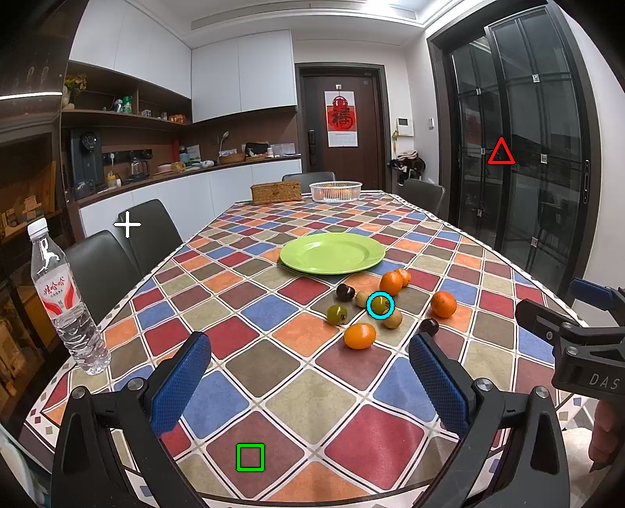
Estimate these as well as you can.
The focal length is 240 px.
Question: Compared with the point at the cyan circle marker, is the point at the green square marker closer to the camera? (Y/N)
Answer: Y

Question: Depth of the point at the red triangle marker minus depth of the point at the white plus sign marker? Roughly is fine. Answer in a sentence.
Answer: My estimate is 22 cm.

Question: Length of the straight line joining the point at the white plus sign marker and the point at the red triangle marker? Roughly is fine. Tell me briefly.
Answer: Approximately 225 cm.

